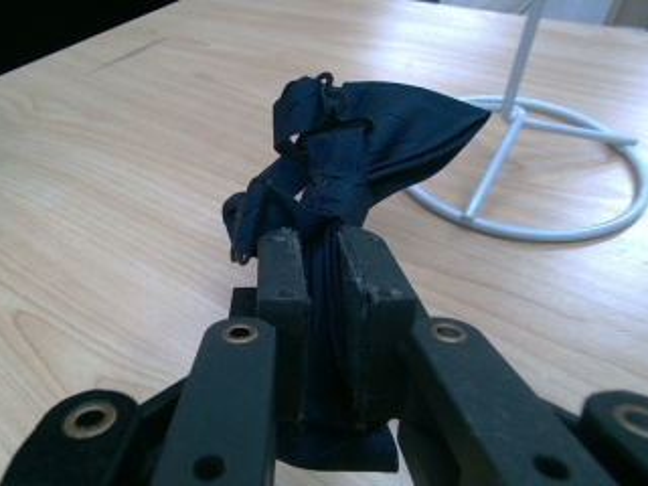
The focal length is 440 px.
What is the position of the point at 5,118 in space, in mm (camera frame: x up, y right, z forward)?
(95, -241, 310)

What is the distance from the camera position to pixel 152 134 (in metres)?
0.289

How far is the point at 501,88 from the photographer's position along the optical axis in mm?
324

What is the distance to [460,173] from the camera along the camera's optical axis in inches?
10.07

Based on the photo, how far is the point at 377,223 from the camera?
226 millimetres

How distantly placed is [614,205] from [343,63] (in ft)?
0.725

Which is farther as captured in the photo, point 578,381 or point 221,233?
point 221,233

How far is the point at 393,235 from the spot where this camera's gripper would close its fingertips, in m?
0.113

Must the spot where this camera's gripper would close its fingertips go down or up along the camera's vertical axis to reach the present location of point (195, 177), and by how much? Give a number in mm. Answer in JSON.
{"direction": "up", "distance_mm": 45}

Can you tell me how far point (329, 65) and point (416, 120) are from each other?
26.7 cm

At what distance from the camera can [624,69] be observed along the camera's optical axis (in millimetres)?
343

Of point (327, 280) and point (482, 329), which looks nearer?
point (327, 280)

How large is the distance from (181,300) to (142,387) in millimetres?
42

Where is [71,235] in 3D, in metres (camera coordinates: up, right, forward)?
(0.004, -0.133, 0.220)

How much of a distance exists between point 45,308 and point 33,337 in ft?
0.048

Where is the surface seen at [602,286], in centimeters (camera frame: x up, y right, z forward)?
(-1.8, 11.8, 19.8)

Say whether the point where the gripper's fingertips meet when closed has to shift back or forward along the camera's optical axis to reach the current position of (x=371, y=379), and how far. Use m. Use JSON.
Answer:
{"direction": "back", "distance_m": 0.035}

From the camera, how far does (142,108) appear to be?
0.315 metres

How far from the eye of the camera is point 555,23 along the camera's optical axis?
1.339 feet

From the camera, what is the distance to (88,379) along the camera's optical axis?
163 mm

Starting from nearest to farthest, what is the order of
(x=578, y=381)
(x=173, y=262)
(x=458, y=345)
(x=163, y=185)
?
1. (x=458, y=345)
2. (x=578, y=381)
3. (x=173, y=262)
4. (x=163, y=185)

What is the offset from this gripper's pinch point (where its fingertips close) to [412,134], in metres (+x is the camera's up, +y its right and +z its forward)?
(0.034, 0.024, 0.003)

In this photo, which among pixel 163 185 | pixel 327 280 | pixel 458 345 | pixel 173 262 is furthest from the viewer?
pixel 163 185

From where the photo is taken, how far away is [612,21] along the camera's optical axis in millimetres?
1263

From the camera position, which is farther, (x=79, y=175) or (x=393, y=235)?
(x=79, y=175)

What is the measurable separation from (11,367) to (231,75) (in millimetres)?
266

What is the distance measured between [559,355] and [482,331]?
28mm
